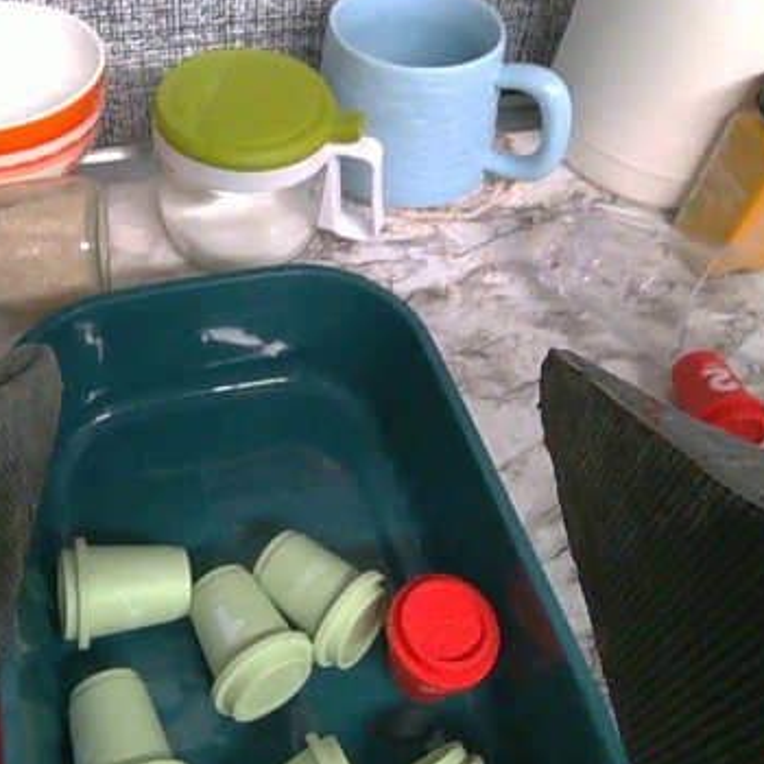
Prompt: Project the fingertip-to-dark teal storage basket at (245, 407) vector onto the approach axis: how long is it? Roughly is fine. Reply in plain English.
Response: Roughly 106 millimeters.

Prompt: how much to nudge the hand left or right for the blue mug at (439, 127)
Roughly is fine. Reply in plain English.
Response: That's 73 millimeters right.

Prompt: Teleop check — nudging the hand 110 millimeters forward, would it still be short of the blue mug at (439, 127)? (yes/no)
Response: Yes

